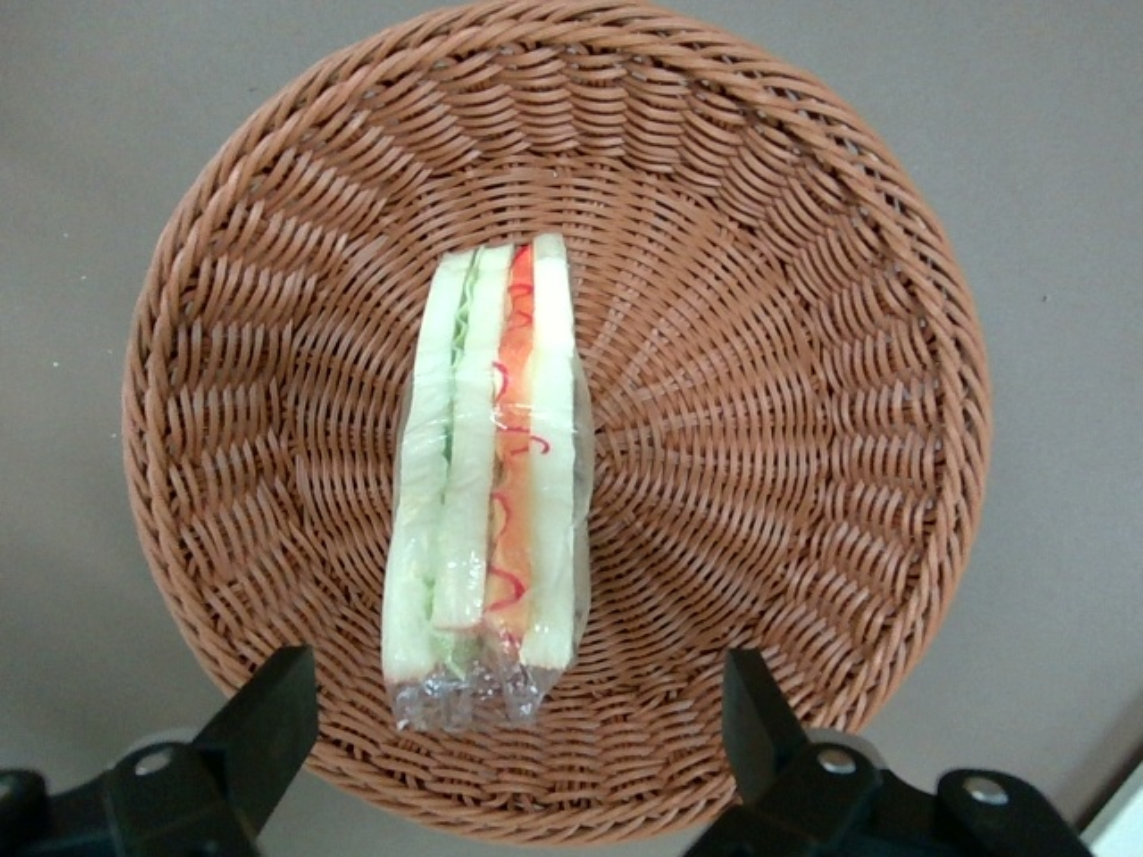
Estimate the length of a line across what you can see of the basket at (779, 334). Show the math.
True span: about 28.9 cm
Opposite edges: (187, 641), (916, 193)
Span in pixels = sqrt((916 - 187)^2 + (641 - 193)^2) = 856 px
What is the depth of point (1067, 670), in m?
0.303
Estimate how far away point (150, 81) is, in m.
0.266
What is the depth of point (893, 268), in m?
0.224
